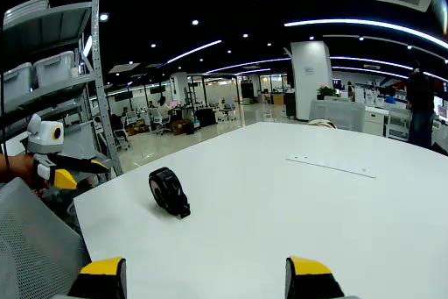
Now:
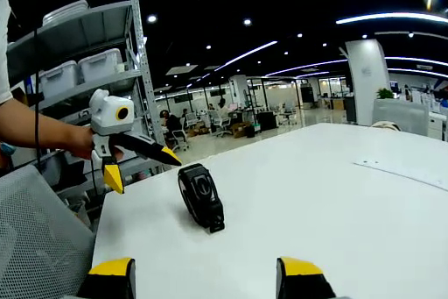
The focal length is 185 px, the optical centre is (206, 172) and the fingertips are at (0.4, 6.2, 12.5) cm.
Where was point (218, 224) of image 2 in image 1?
[186, 211]
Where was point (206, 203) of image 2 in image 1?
[175, 197]
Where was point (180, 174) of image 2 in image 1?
[152, 176]
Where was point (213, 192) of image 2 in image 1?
[179, 188]
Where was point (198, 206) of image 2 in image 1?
[169, 200]
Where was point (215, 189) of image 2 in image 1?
[180, 186]
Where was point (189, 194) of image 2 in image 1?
[161, 191]
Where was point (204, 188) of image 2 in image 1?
[174, 185]
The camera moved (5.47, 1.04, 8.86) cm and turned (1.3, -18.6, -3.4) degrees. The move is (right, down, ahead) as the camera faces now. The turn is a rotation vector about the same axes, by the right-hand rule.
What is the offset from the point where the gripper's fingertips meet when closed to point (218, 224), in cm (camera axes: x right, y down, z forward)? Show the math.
Match in image 1: (186, 211)
Lens distortion: small
With the camera's turn undone = (186, 211) rotated by (-1.3, 18.6, 3.4) degrees = (244, 217)
Shift in x = 244 - 218 = 26 px
Pixels from centre = 244 - 206 = 38 px
Depth = (focal length * move right - pixels from centre * move ahead) / shift = (185 * 5.47 - 38 * 8.86) / 26 = (1011.95 - 336.68) / 26 = 675.27 / 26 = 26.0 cm
Right of the camera ~ 1.8 cm
Down from the camera ~ 7.5 cm
Offset = (right, down, depth) - fingertips = (1.8, 7.5, 26.0) - (0.4, 6.2, 12.5) = (1.4, 1.3, 13.5) cm
Between the fingers? no
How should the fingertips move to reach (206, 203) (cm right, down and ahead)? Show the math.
Match in image 1: (175, 197)
Lens distortion: small
With the camera's turn undone = (175, 197) rotated by (-1.3, 18.6, 3.4) degrees = (234, 201)
Shift in x = 234 - 206 = 28 px
Pixels from centre = 234 - 206 = 28 px
Depth = (focal length * move right - pixels from centre * move ahead) / shift = (185 * 5.47 - 28 * 8.86) / 28 = (1011.95 - 248.08) / 28 = 763.87 / 28 = 27.3 cm
Right of the camera = (x - centre x) * depth / focal length = (206 - 206) * 27.3 / 185 = 0.0 cm
Down from the camera = (y - centre y) * depth / focal length = (203 - 172) * 27.3 / 185 = 4.6 cm
Offset = (right, down, depth) - fingertips = (0.0, 4.6, 27.3) - (0.4, 6.2, 12.5) = (-0.4, -1.6, 14.8) cm
Between the fingers? no
